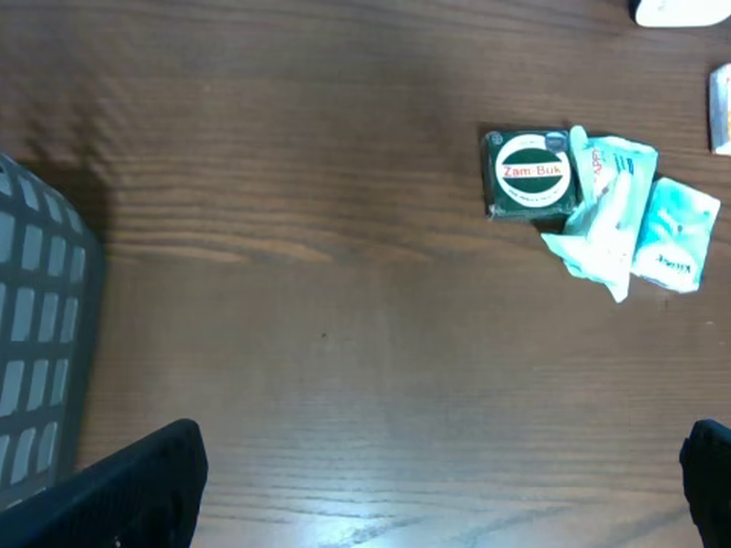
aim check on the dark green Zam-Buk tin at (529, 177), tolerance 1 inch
no
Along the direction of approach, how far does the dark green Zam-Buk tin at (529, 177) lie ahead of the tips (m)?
About 0.285 meters, forward only.
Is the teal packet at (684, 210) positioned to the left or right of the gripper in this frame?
Hmm, right.
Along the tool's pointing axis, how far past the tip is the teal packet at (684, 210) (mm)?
278 millimeters or so.
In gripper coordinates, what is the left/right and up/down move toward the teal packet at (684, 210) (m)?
Go 0.181 meters to the right and 0.045 meters down.
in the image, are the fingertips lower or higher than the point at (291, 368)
In the image, the fingertips appear lower than the point at (291, 368).
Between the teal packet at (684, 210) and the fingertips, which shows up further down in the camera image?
The fingertips are further down in the camera image.
